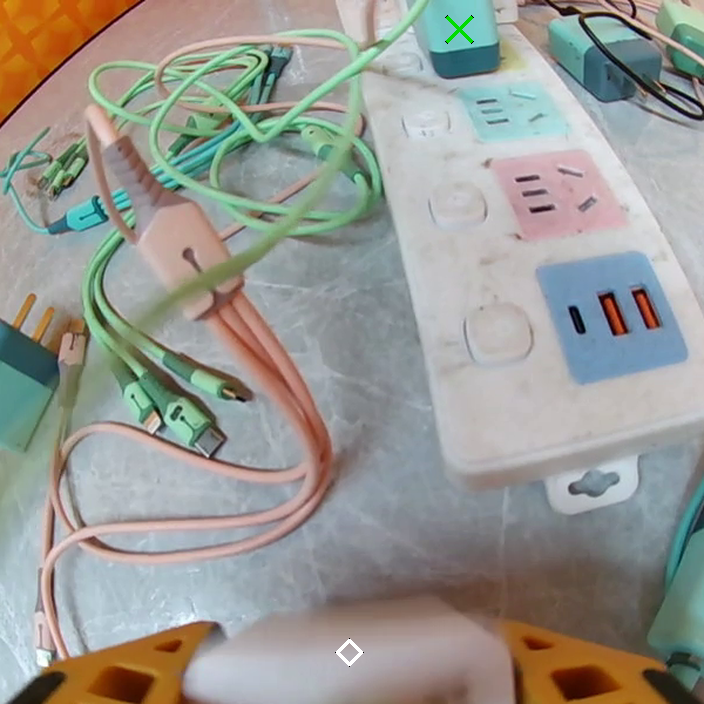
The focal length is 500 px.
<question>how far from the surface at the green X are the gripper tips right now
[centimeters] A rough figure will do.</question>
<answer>18</answer>
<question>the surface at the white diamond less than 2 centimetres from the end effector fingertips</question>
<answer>no</answer>
